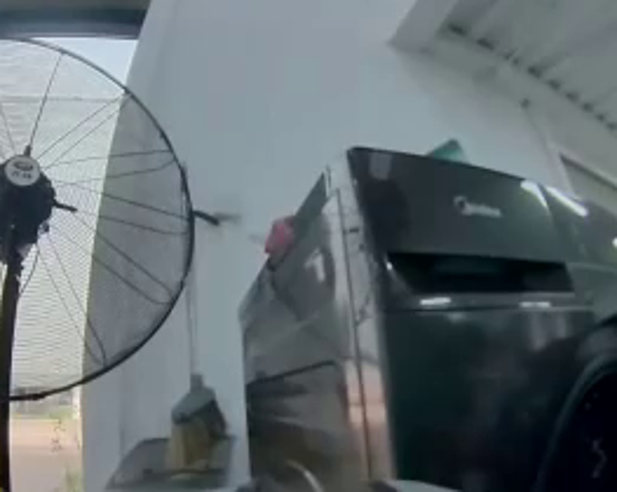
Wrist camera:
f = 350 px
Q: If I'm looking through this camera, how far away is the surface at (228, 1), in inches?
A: The depth is 60.3 in.
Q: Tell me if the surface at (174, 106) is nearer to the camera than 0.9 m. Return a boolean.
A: False
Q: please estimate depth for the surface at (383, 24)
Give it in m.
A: Somewhere near 1.875 m.
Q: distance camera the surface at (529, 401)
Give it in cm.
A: Somewhere near 22.9 cm.
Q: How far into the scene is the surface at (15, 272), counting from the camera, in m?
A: The depth is 0.596 m.
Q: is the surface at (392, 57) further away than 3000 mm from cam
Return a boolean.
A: False
